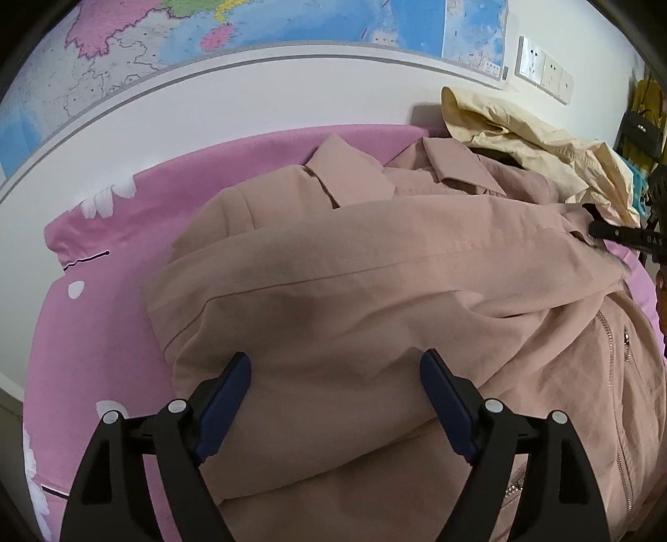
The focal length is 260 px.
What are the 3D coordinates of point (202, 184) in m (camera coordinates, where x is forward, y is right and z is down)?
(0.252, -0.151, -0.120)

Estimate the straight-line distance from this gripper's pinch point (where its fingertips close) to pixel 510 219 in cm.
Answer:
14.3

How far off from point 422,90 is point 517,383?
35.8 centimetres

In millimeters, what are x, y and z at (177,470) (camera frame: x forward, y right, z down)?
(44, -39, 46)

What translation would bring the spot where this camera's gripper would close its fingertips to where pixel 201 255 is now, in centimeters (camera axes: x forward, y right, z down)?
(1.2, -8.0, -5.5)

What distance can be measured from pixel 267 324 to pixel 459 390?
0.279 ft

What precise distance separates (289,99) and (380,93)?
0.116m

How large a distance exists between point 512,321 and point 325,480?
0.393 feet

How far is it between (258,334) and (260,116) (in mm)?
255

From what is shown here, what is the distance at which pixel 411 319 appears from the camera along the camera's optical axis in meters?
0.116

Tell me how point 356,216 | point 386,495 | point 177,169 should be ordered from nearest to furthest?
point 386,495 < point 356,216 < point 177,169

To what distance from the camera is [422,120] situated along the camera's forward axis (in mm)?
298

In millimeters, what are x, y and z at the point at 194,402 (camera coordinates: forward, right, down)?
(75, -49, 40)

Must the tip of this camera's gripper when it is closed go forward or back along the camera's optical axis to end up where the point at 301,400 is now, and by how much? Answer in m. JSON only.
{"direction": "back", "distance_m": 0.027}

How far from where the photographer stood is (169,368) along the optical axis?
134 millimetres

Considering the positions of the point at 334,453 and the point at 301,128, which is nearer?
the point at 334,453

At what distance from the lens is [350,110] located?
0.265 m

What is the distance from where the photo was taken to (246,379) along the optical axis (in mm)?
103

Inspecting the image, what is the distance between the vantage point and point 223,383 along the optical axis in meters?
0.086

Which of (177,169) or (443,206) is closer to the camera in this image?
(443,206)

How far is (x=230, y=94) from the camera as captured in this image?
0.203 m

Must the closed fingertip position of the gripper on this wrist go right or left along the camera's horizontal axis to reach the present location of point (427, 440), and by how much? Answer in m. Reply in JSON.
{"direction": "right", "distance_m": 0.044}

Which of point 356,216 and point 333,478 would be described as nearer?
point 333,478

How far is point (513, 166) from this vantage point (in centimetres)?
23.8

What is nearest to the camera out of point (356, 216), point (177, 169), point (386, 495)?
point (386, 495)

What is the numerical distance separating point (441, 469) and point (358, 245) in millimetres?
115

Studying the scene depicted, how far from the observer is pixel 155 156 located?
0.218 m
